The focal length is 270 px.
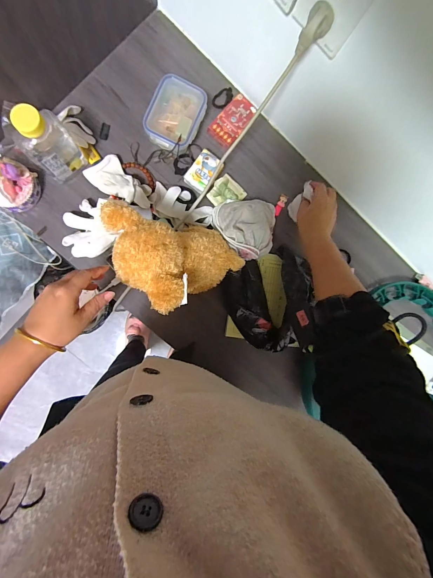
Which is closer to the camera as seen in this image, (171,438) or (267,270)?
(171,438)

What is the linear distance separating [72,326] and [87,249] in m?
0.24

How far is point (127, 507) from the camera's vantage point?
0.551ft

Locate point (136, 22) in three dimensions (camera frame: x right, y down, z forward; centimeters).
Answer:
(-16.4, -54.6, 55.6)

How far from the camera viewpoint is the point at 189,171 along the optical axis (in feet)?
1.82

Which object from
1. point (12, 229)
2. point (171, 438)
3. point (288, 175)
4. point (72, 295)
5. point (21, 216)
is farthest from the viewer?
point (12, 229)

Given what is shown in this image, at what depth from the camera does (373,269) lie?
2.104 ft

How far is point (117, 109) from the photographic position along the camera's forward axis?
55.7 cm

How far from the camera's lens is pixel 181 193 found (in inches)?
22.38

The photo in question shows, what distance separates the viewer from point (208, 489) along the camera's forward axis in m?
0.17

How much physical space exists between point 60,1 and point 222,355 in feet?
2.16

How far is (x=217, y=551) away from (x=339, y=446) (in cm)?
11.1

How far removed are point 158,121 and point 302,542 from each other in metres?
0.62

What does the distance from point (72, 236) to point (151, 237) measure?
0.767ft

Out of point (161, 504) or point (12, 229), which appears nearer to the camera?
point (161, 504)

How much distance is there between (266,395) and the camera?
0.60m

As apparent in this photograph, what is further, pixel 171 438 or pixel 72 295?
pixel 72 295

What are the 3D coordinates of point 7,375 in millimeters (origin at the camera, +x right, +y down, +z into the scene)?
(-232, 96, 302)

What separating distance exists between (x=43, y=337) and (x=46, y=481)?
0.18m

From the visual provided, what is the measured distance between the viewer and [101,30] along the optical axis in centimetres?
50.8

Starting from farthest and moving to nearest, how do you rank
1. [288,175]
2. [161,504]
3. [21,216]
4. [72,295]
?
1. [288,175]
2. [21,216]
3. [72,295]
4. [161,504]

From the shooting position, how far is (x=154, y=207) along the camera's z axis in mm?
554

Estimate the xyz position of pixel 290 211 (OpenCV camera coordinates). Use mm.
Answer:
(163, -172, 603)
